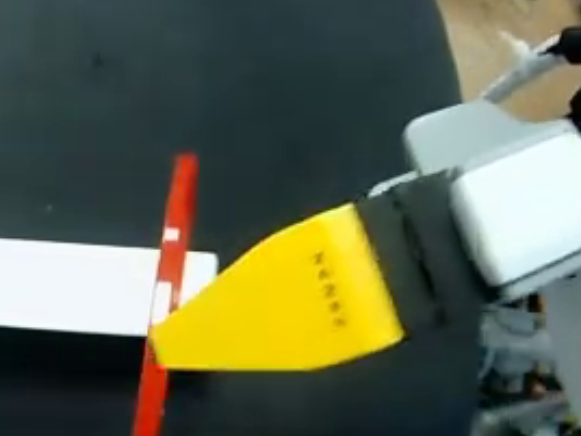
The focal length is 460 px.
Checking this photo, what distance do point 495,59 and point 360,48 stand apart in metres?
1.768

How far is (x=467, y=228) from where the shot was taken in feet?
0.263

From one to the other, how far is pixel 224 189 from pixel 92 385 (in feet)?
0.756

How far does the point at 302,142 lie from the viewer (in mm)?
506

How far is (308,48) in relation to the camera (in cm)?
53.8

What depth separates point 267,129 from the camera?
492mm

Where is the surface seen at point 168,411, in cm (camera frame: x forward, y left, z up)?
(39.7, 11.0, -18.3)

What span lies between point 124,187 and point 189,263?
14.4 cm

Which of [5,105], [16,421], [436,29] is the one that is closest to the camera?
[16,421]

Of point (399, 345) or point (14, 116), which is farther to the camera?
point (399, 345)

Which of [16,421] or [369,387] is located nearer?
[16,421]

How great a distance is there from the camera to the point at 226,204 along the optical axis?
0.457m

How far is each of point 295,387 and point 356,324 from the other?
1.312ft

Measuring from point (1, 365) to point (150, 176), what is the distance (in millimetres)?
233

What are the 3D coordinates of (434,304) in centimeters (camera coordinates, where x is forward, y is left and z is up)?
(8.2, -2.7, -1.5)

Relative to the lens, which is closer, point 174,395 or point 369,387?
point 174,395

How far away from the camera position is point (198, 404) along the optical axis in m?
0.410

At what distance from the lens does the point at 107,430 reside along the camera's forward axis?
1.212 feet

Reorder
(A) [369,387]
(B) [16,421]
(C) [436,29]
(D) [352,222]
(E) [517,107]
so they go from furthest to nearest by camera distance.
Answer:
(E) [517,107] → (C) [436,29] → (A) [369,387] → (B) [16,421] → (D) [352,222]

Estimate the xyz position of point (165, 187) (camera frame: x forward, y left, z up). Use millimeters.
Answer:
(435, 120, 30)

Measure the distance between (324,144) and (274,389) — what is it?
0.882 ft

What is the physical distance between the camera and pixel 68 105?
0.410 meters

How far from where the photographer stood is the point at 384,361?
0.503m
